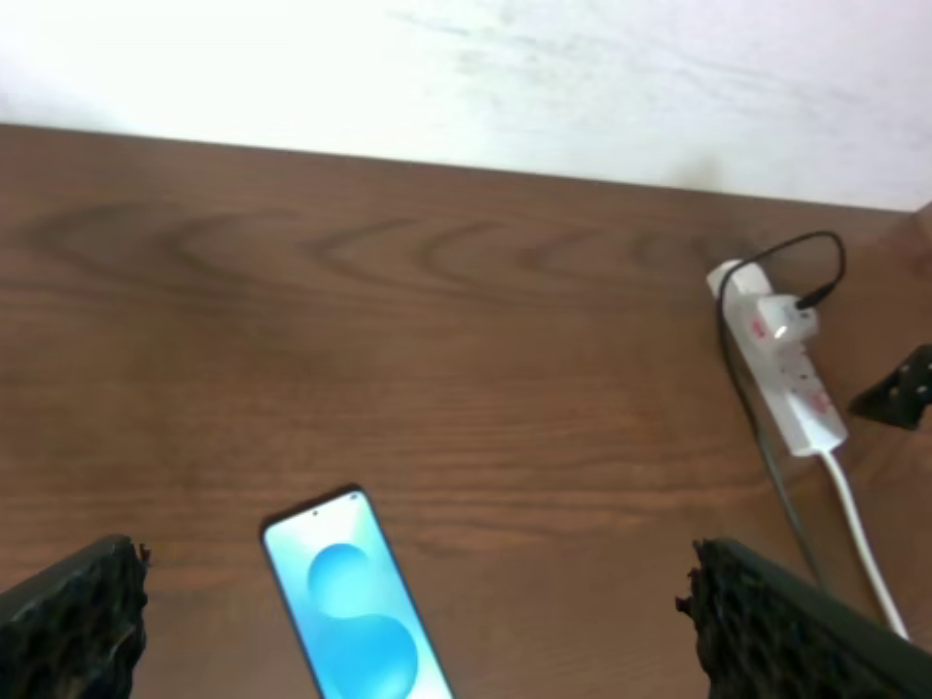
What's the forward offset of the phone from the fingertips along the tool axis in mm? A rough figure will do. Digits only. 227
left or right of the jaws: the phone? left
